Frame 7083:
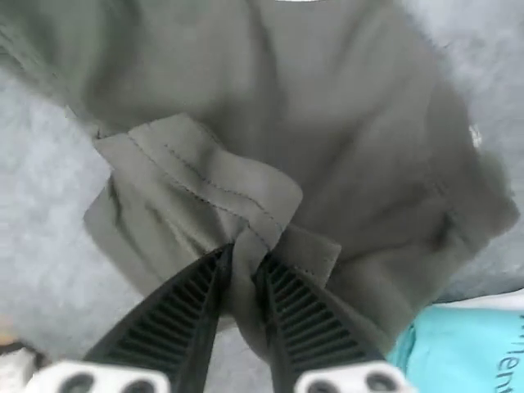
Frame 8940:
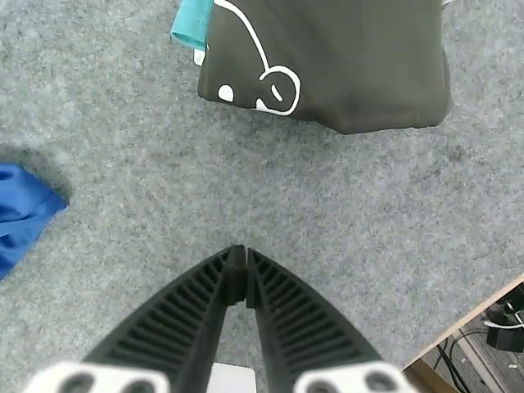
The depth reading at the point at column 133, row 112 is 0.26m.
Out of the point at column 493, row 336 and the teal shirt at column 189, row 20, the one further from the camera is the point at column 493, row 336.
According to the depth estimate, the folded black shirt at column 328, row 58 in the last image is 0.21m from the camera.
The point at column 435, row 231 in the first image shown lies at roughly 0.21m from the camera.
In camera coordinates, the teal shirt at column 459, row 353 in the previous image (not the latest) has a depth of 0.21m.
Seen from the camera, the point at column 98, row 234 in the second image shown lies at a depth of 0.26m.
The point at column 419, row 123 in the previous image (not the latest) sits 0.19m from the camera.
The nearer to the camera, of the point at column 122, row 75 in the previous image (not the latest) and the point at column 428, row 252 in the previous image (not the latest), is the point at column 122, row 75 in the previous image (not the latest).
